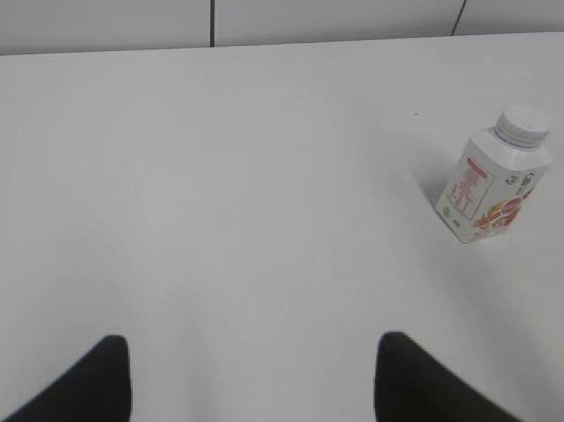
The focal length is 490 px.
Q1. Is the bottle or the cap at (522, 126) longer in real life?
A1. the bottle

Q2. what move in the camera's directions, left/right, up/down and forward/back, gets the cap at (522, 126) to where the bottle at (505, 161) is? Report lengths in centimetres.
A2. 0.9 centimetres to the left / 2.8 centimetres down / 0.9 centimetres forward

